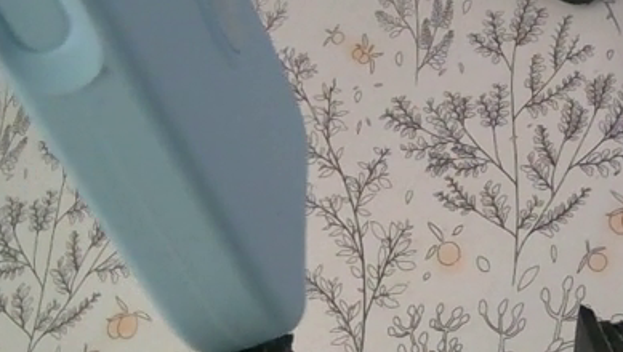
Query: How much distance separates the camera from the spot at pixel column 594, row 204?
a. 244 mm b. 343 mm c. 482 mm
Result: a
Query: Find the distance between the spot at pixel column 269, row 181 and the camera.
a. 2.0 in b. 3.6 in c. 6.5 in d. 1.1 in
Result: b
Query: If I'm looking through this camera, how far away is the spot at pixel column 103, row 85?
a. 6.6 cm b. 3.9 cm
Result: a
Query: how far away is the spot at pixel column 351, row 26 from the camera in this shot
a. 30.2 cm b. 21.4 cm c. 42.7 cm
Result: a
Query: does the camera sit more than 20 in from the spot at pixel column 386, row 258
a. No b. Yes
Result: a
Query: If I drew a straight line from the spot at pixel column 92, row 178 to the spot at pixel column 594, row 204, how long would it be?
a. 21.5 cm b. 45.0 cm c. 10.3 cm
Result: a
